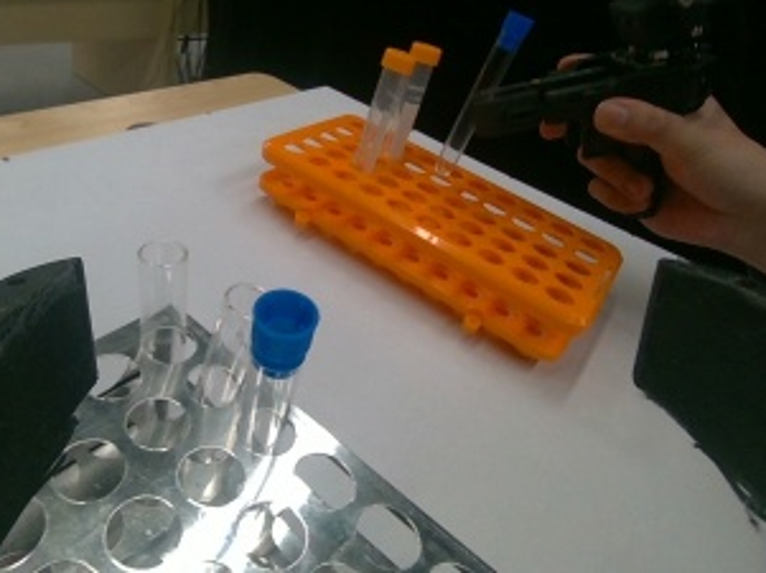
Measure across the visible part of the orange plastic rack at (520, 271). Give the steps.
Physical span: about 23.9 cm
Edges: (263, 145), (594, 315)
Apparent span = sqrt((594 - 263)^2 + (315 - 145)^2) = 372 px
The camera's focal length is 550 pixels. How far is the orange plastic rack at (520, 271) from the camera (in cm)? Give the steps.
Depth = focal length * physical span / apparent span = 550 * 23.9 / 372 = 35.3 cm
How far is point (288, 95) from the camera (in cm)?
62.4
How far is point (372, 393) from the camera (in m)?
0.29
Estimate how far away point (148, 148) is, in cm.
45.5
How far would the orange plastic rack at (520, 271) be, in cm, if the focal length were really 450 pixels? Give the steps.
Depth = focal length * physical span / apparent span = 450 * 23.9 / 372 = 28.9 cm
